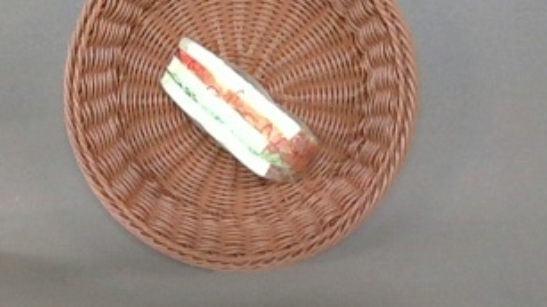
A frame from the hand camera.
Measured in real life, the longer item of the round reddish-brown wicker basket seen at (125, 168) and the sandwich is the round reddish-brown wicker basket.
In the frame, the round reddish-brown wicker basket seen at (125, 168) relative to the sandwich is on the left.
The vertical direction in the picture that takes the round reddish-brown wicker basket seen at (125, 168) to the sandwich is up.
